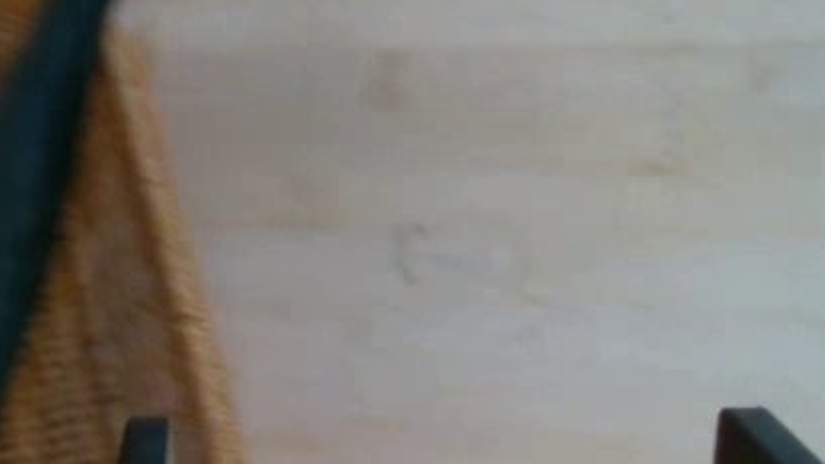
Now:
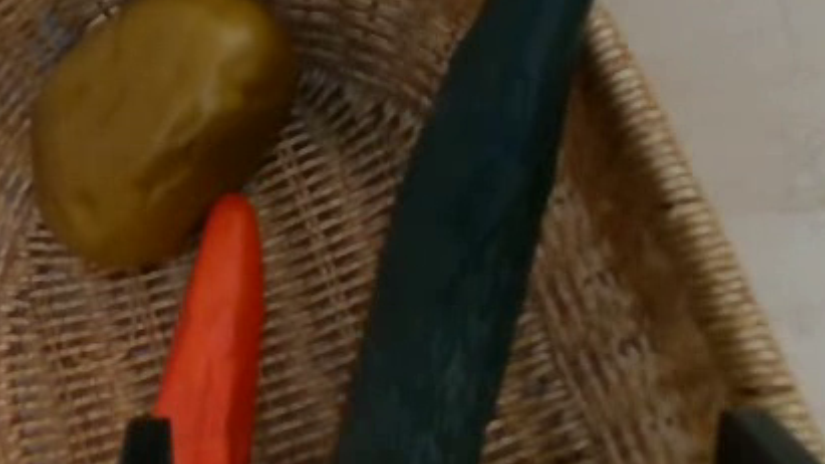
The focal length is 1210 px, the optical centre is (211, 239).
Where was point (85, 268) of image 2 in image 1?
out of view
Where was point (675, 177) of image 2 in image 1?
[147, 168]
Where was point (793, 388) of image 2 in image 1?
[198, 322]
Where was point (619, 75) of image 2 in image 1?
[124, 92]
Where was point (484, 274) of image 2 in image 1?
[11, 227]
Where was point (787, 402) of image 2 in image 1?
[192, 331]
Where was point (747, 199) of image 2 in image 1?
[266, 215]
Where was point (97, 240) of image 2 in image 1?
out of view
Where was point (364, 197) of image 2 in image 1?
out of view
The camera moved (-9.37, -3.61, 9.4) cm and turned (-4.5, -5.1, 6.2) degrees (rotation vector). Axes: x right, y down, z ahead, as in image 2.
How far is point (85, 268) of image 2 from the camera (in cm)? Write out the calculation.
Match in image 1: out of view, so can't triangulate
Depth by eye ≈ 39.6 cm
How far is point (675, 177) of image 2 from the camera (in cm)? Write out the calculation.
Match in image 1: (147, 168)
Lens distortion: small
Without the rotation = (147, 168) rotated by (4.5, 5.1, -6.2) degrees = (242, 74)
Disparity in x = 242 - 675 = -433 px
Pixels from centre = 242 - 211 = 31 px
Depth = (focal length × move right - pixels from centre × move ahead) / disparity = (1210 × (-9.37) - 31 × 9.4) / (-433) = (-11337.7 - 291.4) / (-433) = -11629.1 / (-433) = 26.9 cm
